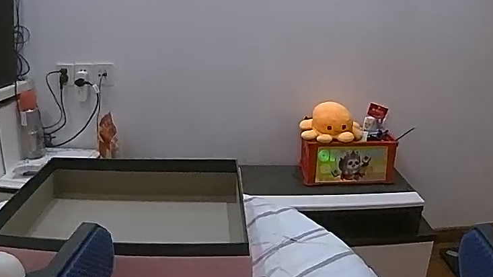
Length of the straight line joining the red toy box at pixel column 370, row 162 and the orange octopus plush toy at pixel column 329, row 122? approx 20.7 centimeters
